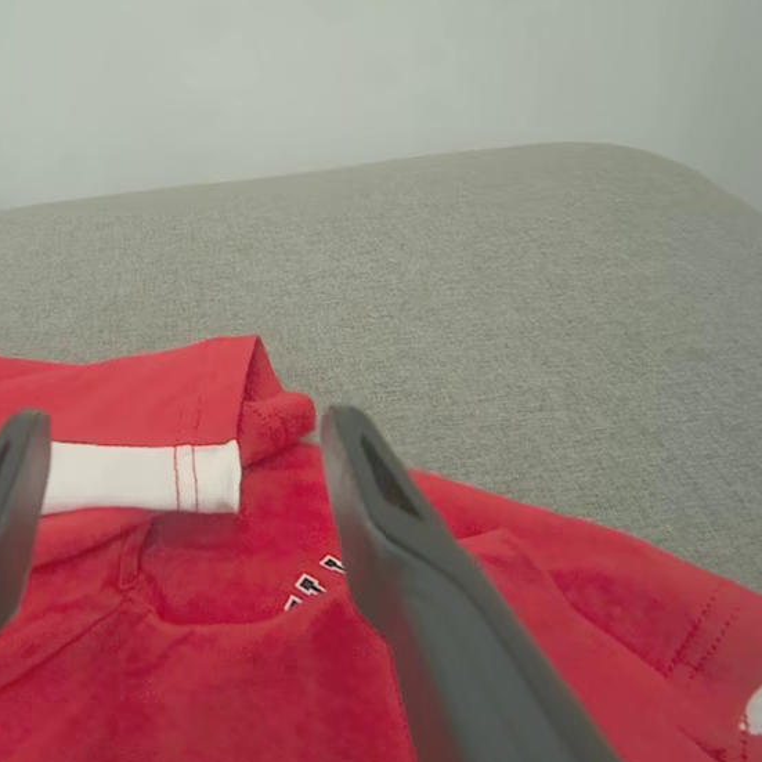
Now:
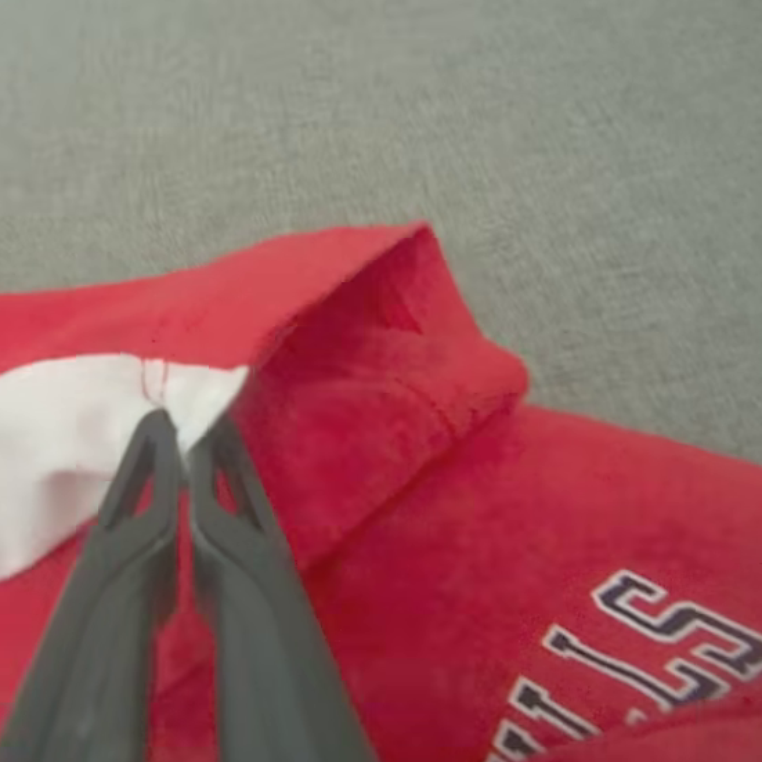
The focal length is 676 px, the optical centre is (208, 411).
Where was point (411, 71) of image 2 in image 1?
[282, 281]
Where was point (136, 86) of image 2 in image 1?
[106, 268]
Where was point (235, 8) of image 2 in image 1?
[178, 236]
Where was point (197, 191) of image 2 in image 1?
[138, 327]
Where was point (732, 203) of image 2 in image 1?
[453, 362]
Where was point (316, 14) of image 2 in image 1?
[229, 245]
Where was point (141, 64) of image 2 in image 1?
[112, 257]
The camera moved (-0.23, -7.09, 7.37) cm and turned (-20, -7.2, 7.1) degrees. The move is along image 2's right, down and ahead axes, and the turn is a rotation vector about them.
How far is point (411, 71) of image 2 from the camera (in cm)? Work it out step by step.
Match in image 1: (282, 281)
Lens distortion: small
Without the rotation = (282, 281) rotated by (20, 7.2, -7.1) degrees = (352, -16)
Disparity in y = -16 − 71 = -87 px
Pixels from centre = -16 − 411 = -427 px
Depth = (focal length × move down − pixels from centre × move ahead) ÷ disparity = (676 × (-7.09) − (-427) × 7.37) ÷ (-87) = (-4792.84 − (-3146.99)) ÷ (-87) = -1645.85 ÷ (-87) = 18.9 cm
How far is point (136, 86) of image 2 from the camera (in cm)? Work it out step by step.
Match in image 1: (106, 268)
Lens distortion: small
Without the rotation = (106, 268) rotated by (20, 7.2, -7.1) degrees = (149, 5)
Disparity in y = 5 − 86 = -81 px
Pixels from centre = 5 − 411 = -406 px
Depth = (focal length × move down − pixels from centre × move ahead) ÷ disparity = (676 × (-7.09) − (-406) × 7.37) ÷ (-81) = (-4792.84 − (-2992.22)) ÷ (-81) = -1800.62 ÷ (-81) = 22.2 cm
